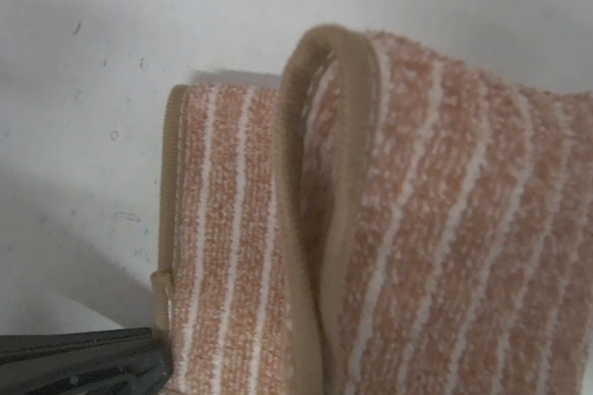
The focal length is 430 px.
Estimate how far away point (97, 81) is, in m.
0.181
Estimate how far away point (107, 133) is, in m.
0.179
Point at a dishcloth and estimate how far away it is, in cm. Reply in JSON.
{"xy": [448, 341], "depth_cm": 11.4}
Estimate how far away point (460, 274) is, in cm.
11.2
